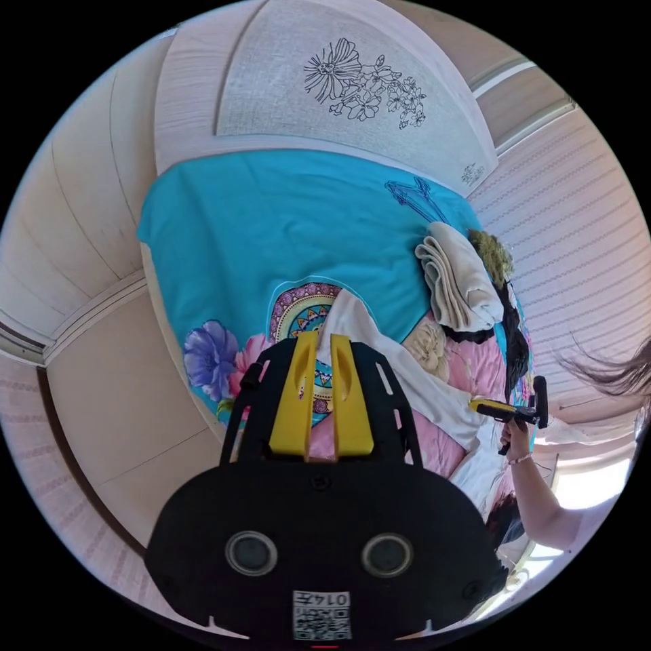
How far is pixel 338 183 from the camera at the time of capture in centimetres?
45.7

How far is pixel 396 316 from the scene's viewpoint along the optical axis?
1.515ft

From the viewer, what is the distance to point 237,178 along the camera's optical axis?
317 mm

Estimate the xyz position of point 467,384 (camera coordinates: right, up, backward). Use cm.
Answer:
(44.5, -16.6, -50.4)

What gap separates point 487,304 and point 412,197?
0.56 meters

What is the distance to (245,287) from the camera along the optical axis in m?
0.30

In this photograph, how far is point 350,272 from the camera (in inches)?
16.20

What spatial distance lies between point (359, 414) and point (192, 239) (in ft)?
1.26

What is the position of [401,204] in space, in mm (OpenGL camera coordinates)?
(278, 490, -606)

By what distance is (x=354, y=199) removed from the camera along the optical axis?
47.7 cm

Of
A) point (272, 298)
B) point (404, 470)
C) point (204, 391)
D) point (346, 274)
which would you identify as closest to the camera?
point (404, 470)

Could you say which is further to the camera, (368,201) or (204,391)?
(368,201)

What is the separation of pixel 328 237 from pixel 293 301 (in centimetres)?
18.2

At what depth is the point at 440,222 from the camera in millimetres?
575

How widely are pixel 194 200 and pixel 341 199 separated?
0.37 m

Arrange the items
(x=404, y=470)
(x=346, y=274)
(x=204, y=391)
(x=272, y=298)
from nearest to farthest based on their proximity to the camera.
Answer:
(x=404, y=470) < (x=204, y=391) < (x=272, y=298) < (x=346, y=274)

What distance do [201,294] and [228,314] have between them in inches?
2.33

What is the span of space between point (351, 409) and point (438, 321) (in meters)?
0.54

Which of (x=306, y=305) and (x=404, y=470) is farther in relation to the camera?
(x=306, y=305)

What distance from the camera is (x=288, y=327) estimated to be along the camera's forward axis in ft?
1.07

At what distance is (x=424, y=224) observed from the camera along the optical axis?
25.56 inches

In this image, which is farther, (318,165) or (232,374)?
(318,165)

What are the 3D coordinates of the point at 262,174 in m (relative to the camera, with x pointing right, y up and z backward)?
(-0.155, 0.373, -0.345)
